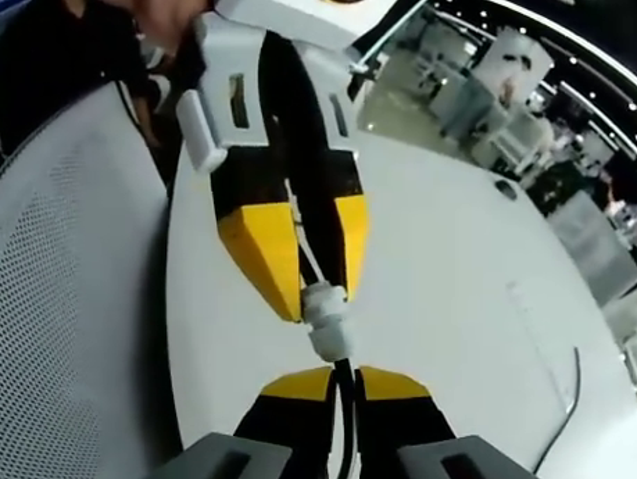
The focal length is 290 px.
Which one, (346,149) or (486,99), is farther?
(486,99)

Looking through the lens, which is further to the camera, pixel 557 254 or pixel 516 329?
pixel 557 254

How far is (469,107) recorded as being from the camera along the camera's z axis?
118.24 inches

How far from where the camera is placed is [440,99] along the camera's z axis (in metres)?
3.637

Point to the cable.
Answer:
(347,417)

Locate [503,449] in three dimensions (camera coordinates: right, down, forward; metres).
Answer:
(0.241, 0.289, 0.260)

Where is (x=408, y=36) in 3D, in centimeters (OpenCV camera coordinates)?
(156.3, -360.3, 414.0)

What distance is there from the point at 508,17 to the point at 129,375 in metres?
6.043

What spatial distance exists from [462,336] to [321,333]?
35.0cm

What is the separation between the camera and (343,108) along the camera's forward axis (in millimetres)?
140

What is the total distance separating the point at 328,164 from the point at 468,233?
1.740 feet

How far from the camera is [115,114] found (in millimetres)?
229

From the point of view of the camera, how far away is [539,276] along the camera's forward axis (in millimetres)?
584

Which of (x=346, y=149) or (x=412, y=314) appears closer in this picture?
(x=346, y=149)

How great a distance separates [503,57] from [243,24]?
495.3 centimetres

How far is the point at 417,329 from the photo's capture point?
1.160 ft

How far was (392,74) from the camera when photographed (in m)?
4.329

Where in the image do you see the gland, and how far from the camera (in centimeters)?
[326,317], 11.1 centimeters

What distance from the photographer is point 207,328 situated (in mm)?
262
